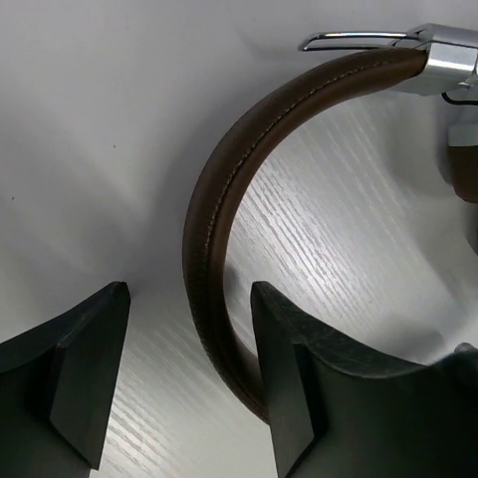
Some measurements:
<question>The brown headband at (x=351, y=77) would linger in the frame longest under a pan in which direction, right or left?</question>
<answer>right</answer>
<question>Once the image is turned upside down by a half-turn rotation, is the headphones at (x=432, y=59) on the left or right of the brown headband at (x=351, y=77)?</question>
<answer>left</answer>
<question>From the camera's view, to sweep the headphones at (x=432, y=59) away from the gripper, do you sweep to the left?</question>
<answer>no</answer>
